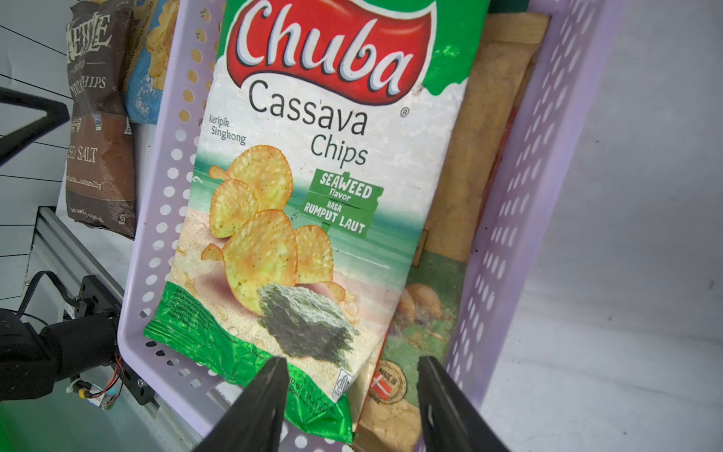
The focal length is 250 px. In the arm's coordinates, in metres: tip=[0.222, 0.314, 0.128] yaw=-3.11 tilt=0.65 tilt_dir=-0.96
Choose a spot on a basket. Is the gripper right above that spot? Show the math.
Basket: pixel (583, 24)
Where the gripper would land: (387, 330)
Error right in the picture ≈ 0.089 m
Error up in the picture ≈ 0.134 m
Picture right, in the arm's axes = (cos(yaw), sin(yaw)) = (cos(-3.11), sin(-3.11)) = (-1.000, -0.032)
Picture up, in the arm's axes = (-sin(yaw), cos(yaw)) = (0.032, -1.000)
Move = error right * picture right + error up * picture up = 0.089 * (-1.000, -0.032) + 0.134 * (0.032, -1.000) = (-0.085, -0.137) m
Target = tip + move = (0.222, 0.314) + (-0.085, -0.137) = (0.137, 0.177) m
Length of the move = sqrt((-0.085)^2 + (-0.137)^2) = 0.161 m
Lined up (within 0.02 m)? 0.161 >= 0.02, so no
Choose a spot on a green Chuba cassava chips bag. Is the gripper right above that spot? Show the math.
Green Chuba cassava chips bag: pixel (340, 80)
Where the gripper would land: (387, 330)
Error right in the picture ≈ -0.025 m
Error up in the picture ≈ 0.133 m
Picture right, in the arm's axes = (cos(yaw), sin(yaw)) = (cos(-3.11), sin(-3.11)) = (-1.000, -0.032)
Picture up, in the arm's axes = (-sin(yaw), cos(yaw)) = (0.032, -1.000)
Move = error right * picture right + error up * picture up = -0.025 * (-1.000, -0.032) + 0.133 * (0.032, -1.000) = (0.029, -0.132) m
Target = tip + move = (0.222, 0.314) + (0.029, -0.132) = (0.251, 0.182) m
Length of the move = sqrt(0.029^2 + (-0.132)^2) = 0.135 m
Lined up (within 0.02 m)? 0.135 >= 0.02, so no
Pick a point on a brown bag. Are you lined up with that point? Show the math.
Brown bag: pixel (101, 162)
Where the gripper would land: (387, 330)
Error right in the picture ≈ -0.372 m
Error up in the picture ≈ 0.136 m
Picture right, in the arm's axes = (cos(yaw), sin(yaw)) = (cos(-3.11), sin(-3.11)) = (-1.000, -0.032)
Picture up, in the arm's axes = (-sin(yaw), cos(yaw)) = (0.032, -1.000)
Move = error right * picture right + error up * picture up = -0.372 * (-1.000, -0.032) + 0.136 * (0.032, -1.000) = (0.376, -0.124) m
Target = tip + move = (0.222, 0.314) + (0.376, -0.124) = (0.598, 0.190) m
Length of the move = sqrt(0.376^2 + (-0.124)^2) = 0.396 m
Lined up (within 0.02 m)? 0.396 >= 0.02, so no
